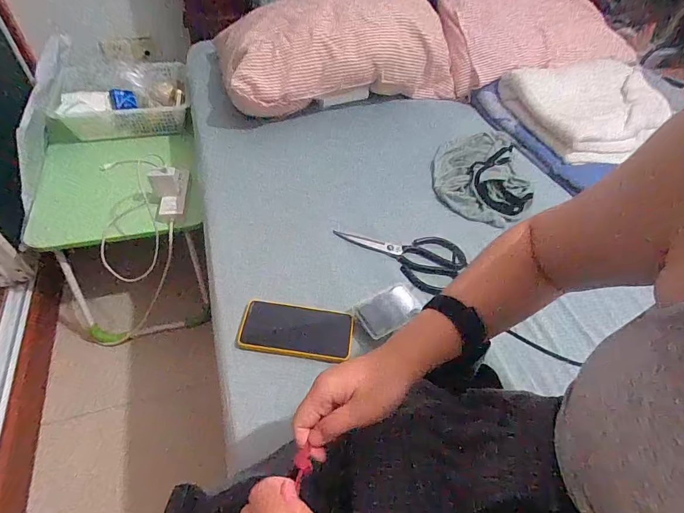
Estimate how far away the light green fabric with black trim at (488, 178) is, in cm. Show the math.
Endpoints: (431, 184), (531, 184)
Physical span: about 21.3 cm
Apparent span = 531 - 431 = 100 px
Focal length: about 380 px
Depth = focal length * physical span / apparent span = 380 * 21.3 / 100 = 80.9 cm
